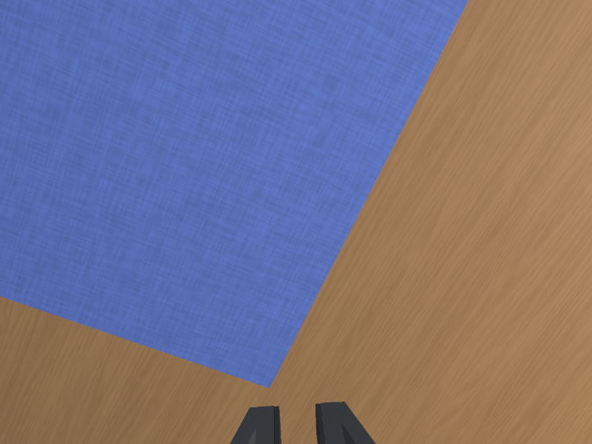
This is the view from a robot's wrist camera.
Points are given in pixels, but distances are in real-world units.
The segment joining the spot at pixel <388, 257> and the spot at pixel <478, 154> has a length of 3.2 inches.
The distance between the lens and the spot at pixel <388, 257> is 13.4 inches.
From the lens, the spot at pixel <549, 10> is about 11.7 inches away.
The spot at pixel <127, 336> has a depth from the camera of 13.7 inches.
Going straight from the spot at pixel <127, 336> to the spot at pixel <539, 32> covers 11.9 inches.
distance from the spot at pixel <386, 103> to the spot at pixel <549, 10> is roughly 3.9 inches
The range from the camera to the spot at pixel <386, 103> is 12.1 inches.
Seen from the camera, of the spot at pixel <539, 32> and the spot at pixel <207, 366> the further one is the spot at pixel <207, 366>.
